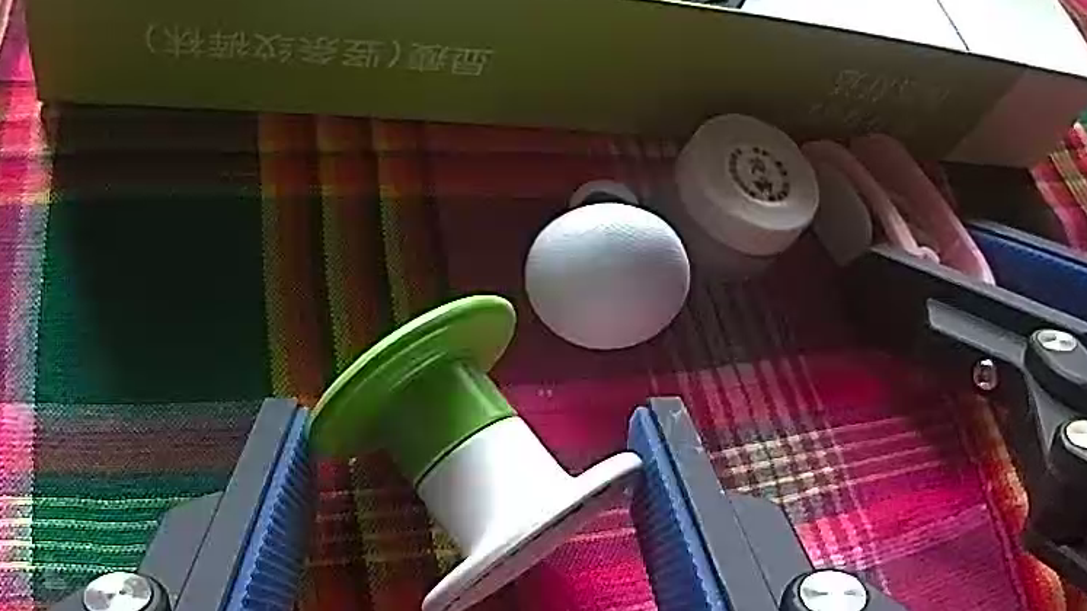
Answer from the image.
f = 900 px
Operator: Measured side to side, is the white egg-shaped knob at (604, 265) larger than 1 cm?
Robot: Yes.
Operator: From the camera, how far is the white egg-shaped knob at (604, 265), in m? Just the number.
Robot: 0.134
